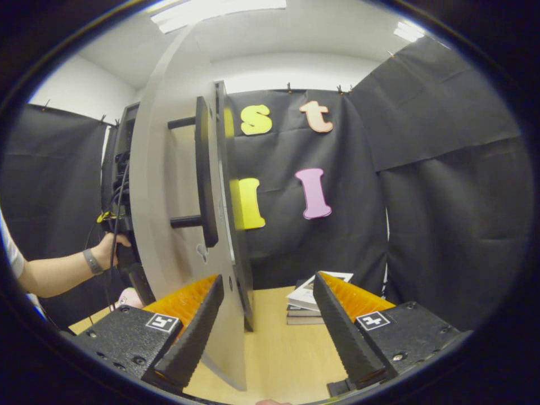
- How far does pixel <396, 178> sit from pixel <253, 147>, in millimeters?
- approximately 823 millimeters
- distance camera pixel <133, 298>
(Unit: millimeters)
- approximately 525 millimeters
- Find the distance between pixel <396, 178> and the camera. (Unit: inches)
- approximately 31.1 inches
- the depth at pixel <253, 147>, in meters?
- approximately 0.989 meters
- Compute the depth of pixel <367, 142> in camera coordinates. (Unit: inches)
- approximately 37.4 inches
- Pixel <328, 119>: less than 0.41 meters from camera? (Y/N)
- N
